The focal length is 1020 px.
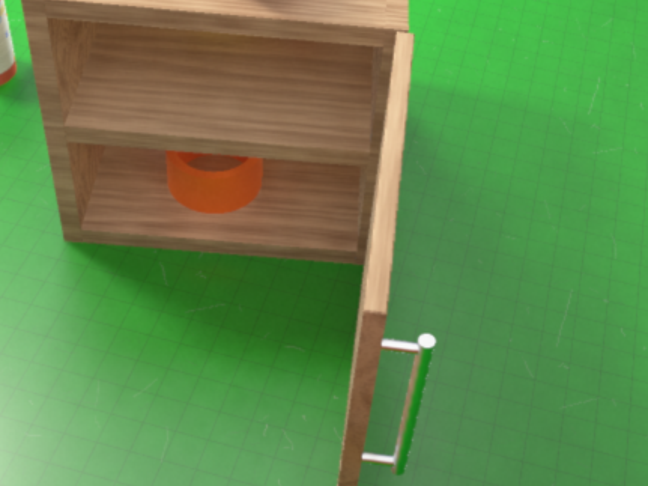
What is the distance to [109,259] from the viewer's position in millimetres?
980

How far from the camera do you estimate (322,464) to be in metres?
0.846

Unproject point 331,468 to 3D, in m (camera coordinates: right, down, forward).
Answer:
(0.006, 0.185, 0.844)

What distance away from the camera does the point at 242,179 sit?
3.229 ft

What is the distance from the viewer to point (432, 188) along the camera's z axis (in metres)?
1.073

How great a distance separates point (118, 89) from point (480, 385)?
0.418 meters

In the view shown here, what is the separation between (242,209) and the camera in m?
1.010

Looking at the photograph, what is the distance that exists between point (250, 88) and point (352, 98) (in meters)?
0.094

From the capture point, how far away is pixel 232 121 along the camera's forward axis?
2.957 feet

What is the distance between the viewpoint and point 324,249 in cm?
98.2

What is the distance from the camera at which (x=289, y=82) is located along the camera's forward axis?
3.094ft

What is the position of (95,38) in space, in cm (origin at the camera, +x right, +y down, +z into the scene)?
(-21.6, -19.3, 96.8)

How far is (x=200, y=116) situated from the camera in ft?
2.961

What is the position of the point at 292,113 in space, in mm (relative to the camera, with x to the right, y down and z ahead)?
(-28, -116, 913)
